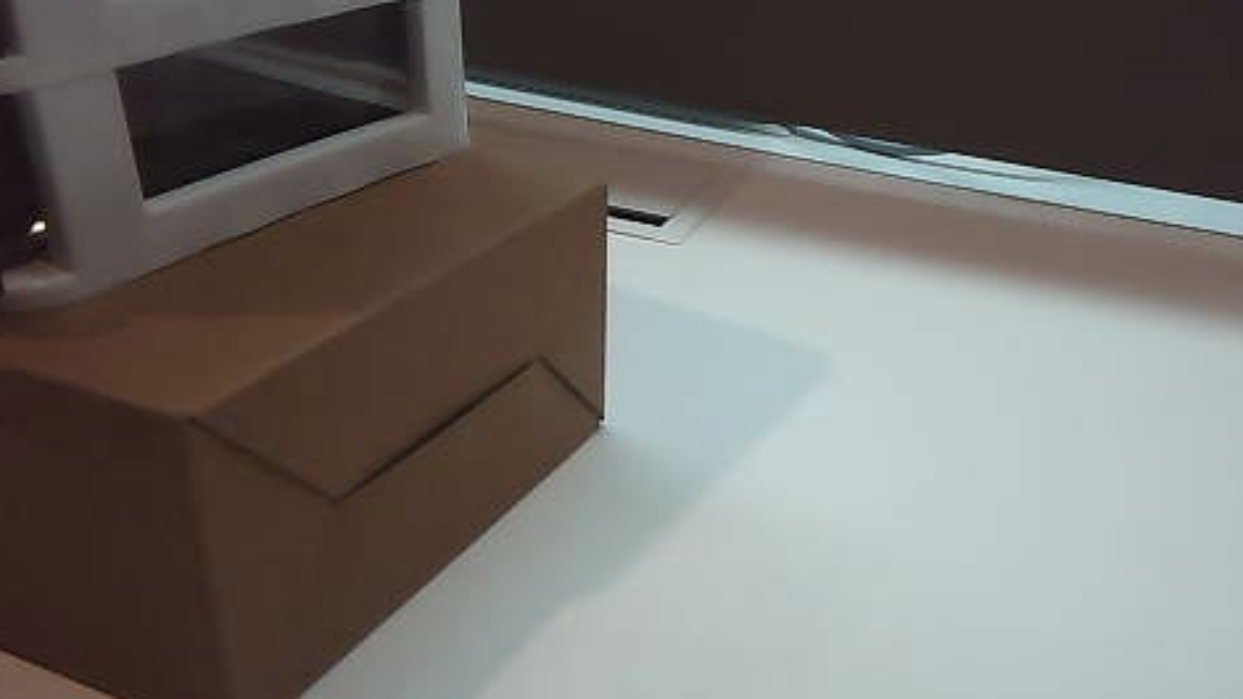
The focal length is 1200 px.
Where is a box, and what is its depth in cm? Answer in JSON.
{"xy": [262, 441], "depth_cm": 26.0}
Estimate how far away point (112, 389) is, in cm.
24.4
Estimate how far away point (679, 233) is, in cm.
57.6
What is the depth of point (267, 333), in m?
0.270
